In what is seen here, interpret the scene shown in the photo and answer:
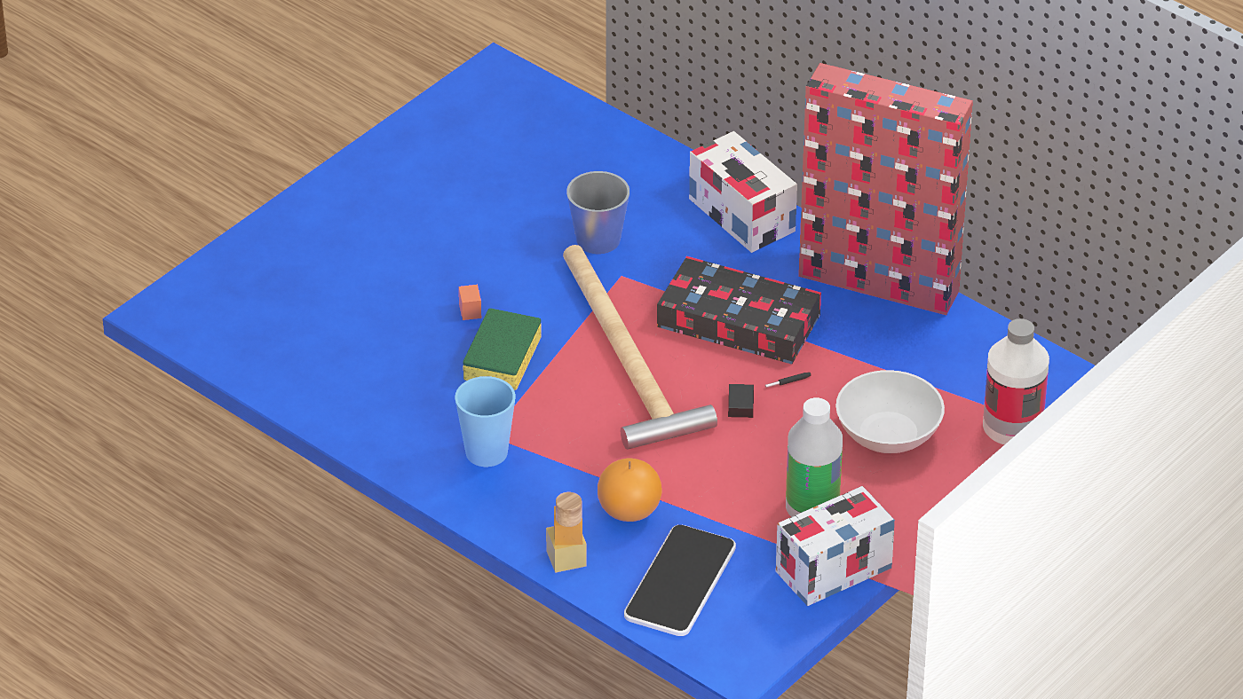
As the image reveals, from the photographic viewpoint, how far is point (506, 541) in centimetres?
490.2

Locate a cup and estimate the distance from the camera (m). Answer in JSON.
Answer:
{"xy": [597, 210], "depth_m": 5.211}

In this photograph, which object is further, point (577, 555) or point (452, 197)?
point (452, 197)

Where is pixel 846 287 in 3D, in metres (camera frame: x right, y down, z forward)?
(0.270, -0.074, 5.220)

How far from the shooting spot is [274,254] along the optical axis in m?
5.269

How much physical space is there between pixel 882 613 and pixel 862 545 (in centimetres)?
98.6

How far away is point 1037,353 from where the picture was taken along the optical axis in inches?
195.02

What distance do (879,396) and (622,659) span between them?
0.814m

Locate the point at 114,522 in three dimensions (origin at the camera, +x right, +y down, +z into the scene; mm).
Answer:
(-691, 236, 5914)

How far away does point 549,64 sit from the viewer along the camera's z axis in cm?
666.0

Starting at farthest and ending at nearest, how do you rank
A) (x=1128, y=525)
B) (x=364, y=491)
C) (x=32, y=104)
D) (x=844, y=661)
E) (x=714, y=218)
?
(x=32, y=104), (x=844, y=661), (x=714, y=218), (x=364, y=491), (x=1128, y=525)

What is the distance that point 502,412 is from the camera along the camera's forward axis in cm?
493.3

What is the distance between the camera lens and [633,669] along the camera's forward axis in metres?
5.712

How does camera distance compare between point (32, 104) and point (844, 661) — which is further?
point (32, 104)

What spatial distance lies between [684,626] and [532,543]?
0.720 ft

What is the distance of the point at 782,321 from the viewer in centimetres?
512.1

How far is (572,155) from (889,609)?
819 mm

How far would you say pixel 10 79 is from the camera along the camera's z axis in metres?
6.631
